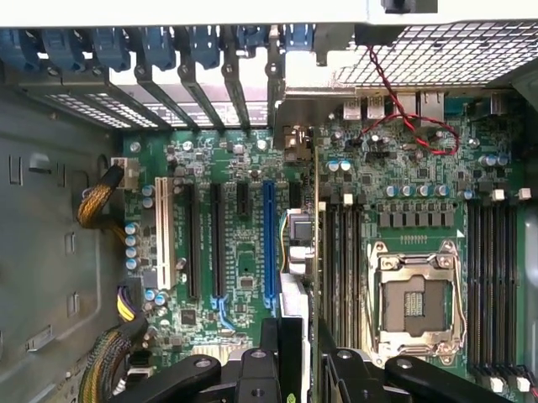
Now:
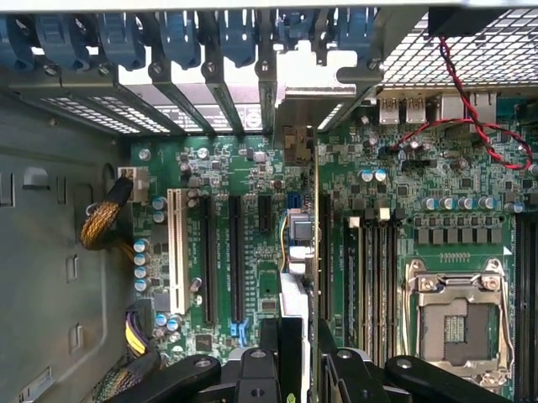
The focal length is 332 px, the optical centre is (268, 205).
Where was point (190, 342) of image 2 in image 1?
[176, 316]
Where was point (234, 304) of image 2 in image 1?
[215, 281]
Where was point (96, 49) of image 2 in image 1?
[90, 54]
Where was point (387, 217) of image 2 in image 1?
[351, 202]
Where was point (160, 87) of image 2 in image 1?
[146, 87]
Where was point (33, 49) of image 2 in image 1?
[39, 54]
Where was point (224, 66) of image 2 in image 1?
[196, 69]
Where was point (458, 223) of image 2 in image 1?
[416, 209]
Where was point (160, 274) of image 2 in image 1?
[149, 254]
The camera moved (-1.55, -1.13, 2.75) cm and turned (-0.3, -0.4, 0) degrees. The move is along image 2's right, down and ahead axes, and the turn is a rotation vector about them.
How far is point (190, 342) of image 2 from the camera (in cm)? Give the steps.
In image 1: (176, 316)
Lens distortion: small
Corrected for the turn = (176, 316) rotated by (0.3, 0.4, 0) degrees = (179, 314)
Disparity in y = 314 − 342 = -28 px
Pixels from centre = 314 − 205 = 109 px
Depth = (focal length × move down − pixels from centre × move ahead) / disparity = (332 × (-1.13) − 109 × 2.75) / (-28) = (-375.16 − 299.75) / (-28) = -674.91 / (-28) = 24.1 cm
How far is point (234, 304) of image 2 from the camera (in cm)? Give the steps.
In image 1: (215, 281)
Lens distortion: small
Corrected for the turn = (215, 281) rotated by (0.3, 0.4, 0) degrees = (217, 279)
Disparity in y = 279 − 304 = -25 px
Pixels from centre = 279 − 205 = 74 px
Depth = (focal length × move down − pixels from centre × move ahead) / disparity = (332 × (-1.13) − 74 × 2.75) / (-25) = (-375.16 − 203.5) / (-25) = -578.66 / (-25) = 23.1 cm
